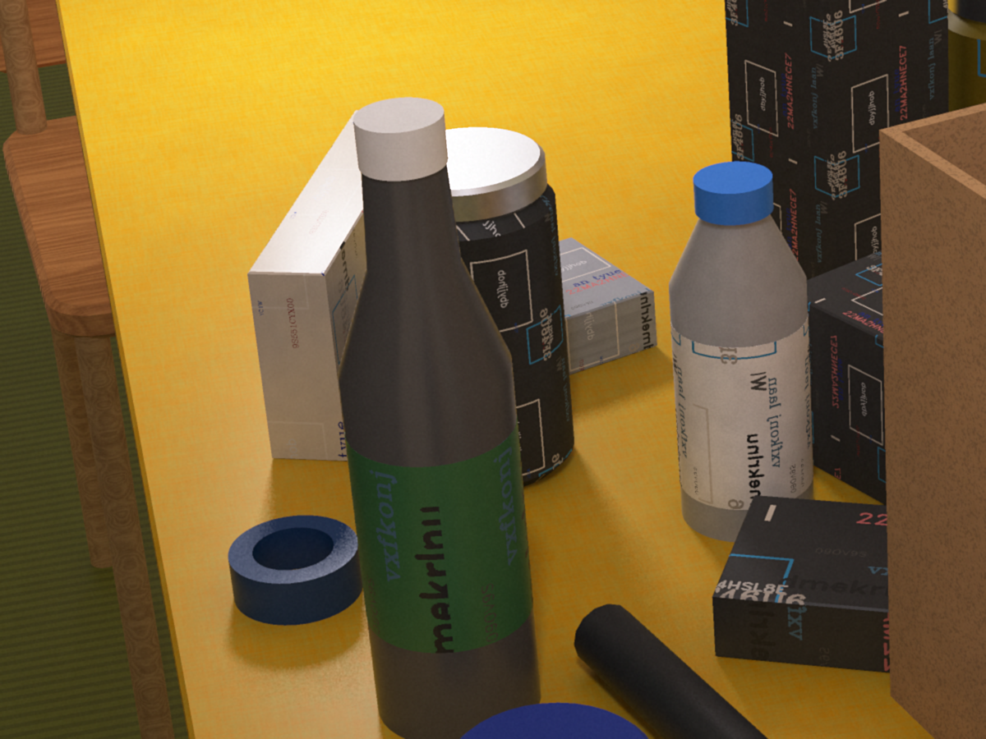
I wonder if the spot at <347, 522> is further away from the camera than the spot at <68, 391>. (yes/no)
No.
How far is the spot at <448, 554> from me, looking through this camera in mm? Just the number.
972
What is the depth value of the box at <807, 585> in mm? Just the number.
1034
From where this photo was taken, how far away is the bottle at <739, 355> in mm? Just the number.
1078
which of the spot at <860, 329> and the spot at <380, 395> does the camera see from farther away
spot at <860, 329>
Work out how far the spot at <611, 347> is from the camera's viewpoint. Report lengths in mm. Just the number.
1259
